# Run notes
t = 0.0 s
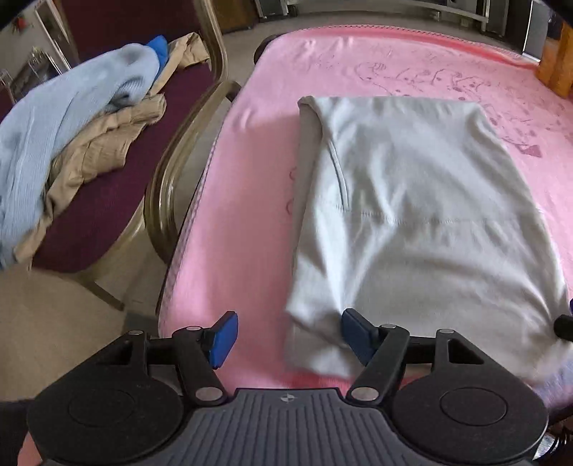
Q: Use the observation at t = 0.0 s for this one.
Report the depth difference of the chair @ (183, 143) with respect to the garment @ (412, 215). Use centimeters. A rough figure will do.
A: 8 cm.
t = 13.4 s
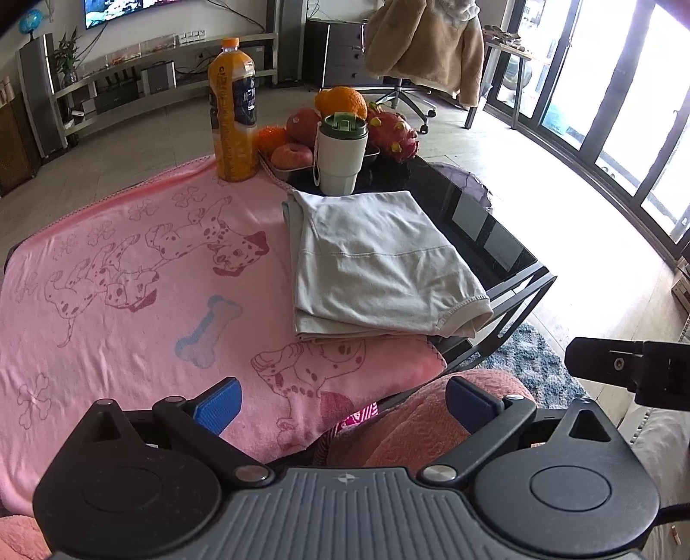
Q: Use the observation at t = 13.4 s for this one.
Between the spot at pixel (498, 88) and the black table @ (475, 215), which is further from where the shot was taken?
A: The spot at pixel (498, 88) is the farther one.
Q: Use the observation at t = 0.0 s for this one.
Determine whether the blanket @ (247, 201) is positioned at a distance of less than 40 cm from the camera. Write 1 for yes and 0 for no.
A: 1
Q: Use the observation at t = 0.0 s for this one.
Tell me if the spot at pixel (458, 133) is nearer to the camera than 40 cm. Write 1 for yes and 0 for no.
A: 1
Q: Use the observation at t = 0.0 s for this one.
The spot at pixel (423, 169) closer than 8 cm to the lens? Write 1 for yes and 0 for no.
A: 0
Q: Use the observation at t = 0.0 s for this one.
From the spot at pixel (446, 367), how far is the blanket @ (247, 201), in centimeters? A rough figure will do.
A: They're about 19 cm apart.
